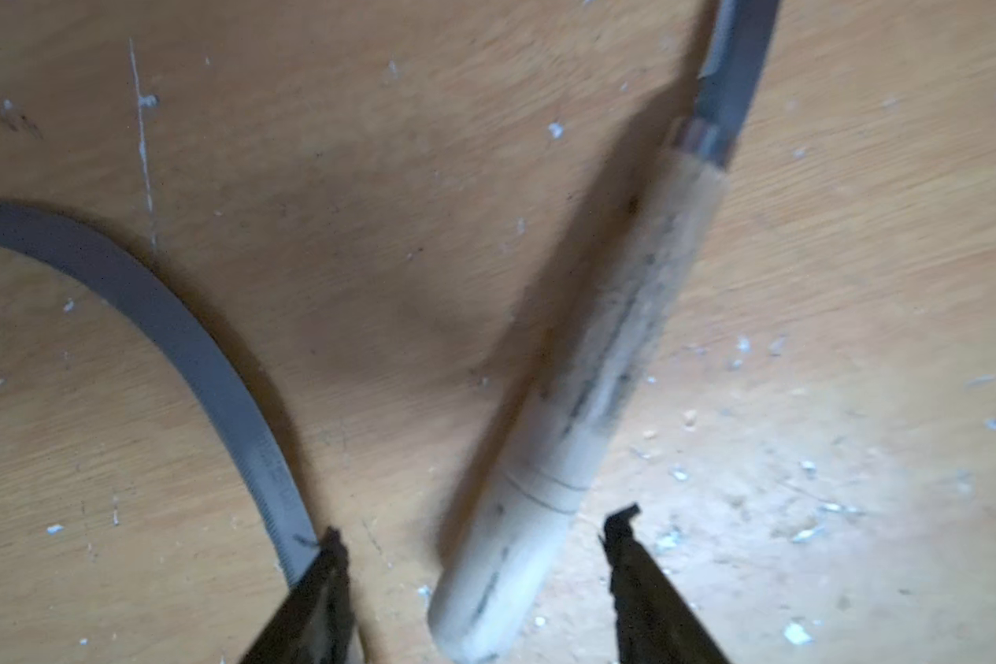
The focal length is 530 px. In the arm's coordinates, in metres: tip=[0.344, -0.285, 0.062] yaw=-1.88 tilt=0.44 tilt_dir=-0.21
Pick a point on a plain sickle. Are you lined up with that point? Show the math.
Plain sickle: pixel (580, 378)
Going straight down, the gripper lands at: (480, 455)
Gap right in the image ≈ 0.025 m
Gap up in the image ≈ 0.025 m
Image right, in the arm's axes = (cos(yaw), sin(yaw)) = (cos(-1.88), sin(-1.88)) = (-0.304, -0.953)
Image up, in the arm's axes = (-sin(yaw), cos(yaw)) = (0.953, -0.304)
Move = gap right × image right + gap up × image up = 0.025 × (-0.304, -0.953) + 0.025 × (0.953, -0.304) = (0.016, -0.031) m
Goal = tip + move = (0.344, -0.285) + (0.016, -0.031) = (0.360, -0.316) m
Distance to move = √(0.016² + (-0.031)²) = 0.035 m
Lined up (within 0.02 m)? 0.035 ≥ 0.02, so no
